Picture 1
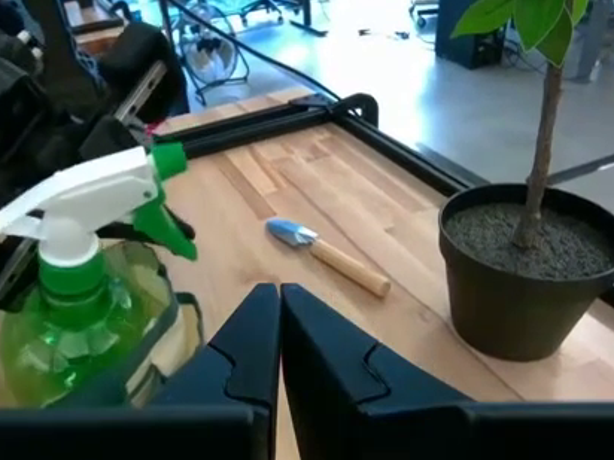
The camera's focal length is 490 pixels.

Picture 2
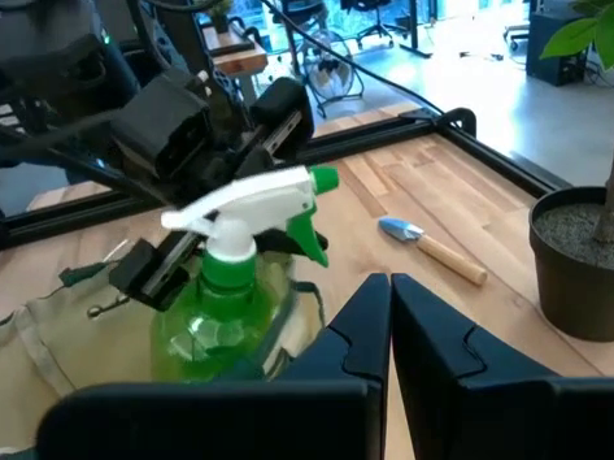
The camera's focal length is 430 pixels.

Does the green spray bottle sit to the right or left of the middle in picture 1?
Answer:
left
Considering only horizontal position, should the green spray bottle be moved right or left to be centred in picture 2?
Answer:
right
